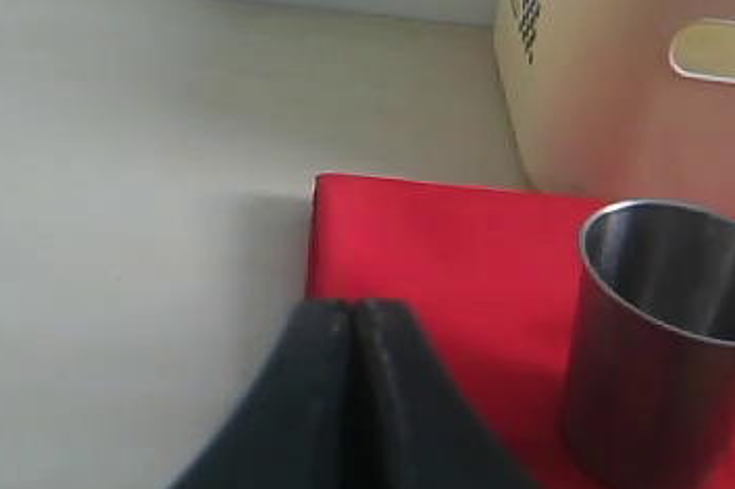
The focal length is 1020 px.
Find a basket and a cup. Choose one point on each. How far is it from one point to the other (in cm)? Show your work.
Basket: pixel (713, 13), depth: about 44.0 cm
Cup: pixel (694, 302), depth: about 36.5 cm
Gap in the image plane: about 11.4 cm
Depth gap = 44.0 - 36.5 = 7.5 cm
Total distance = sqrt(gap in the image plane^2 + depth gap^2) = sqrt(11.4^2 + 7.5^2) = 13.6 cm
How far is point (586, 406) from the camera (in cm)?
34.7
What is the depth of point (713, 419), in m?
0.325
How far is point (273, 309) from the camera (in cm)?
43.5
